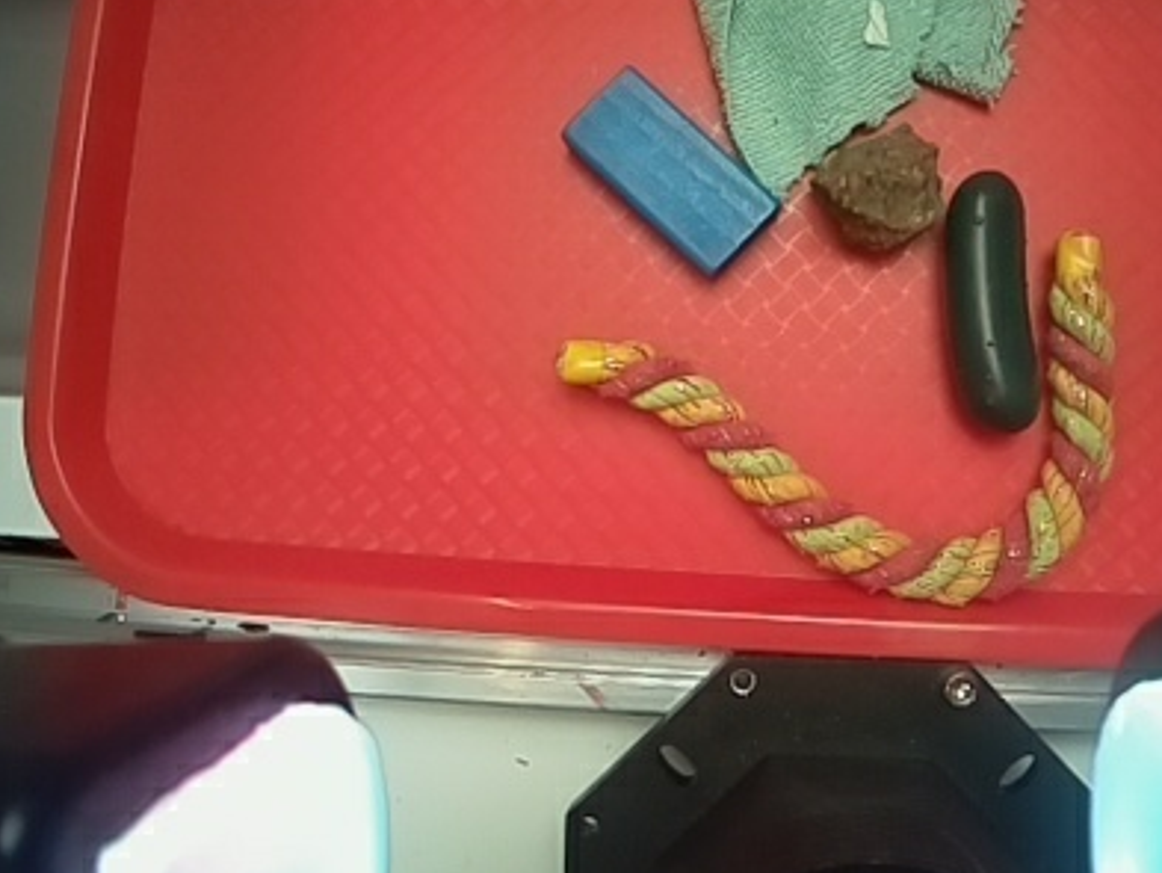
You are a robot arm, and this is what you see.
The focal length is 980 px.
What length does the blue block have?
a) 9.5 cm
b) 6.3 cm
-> b
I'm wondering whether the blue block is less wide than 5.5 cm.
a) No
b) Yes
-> b
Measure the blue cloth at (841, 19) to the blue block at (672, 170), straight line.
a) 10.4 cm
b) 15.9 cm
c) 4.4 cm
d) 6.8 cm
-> d
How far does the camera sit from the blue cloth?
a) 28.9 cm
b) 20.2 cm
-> a
